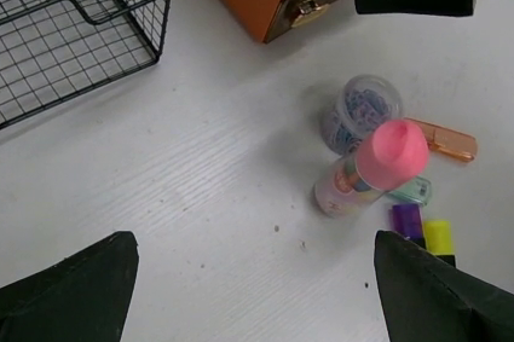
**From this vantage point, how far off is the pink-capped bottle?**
~30.5 centimetres

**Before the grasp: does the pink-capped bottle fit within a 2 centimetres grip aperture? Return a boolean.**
False

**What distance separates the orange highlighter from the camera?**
~46.4 centimetres

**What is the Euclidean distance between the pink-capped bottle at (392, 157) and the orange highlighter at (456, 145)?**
~19.2 centimetres

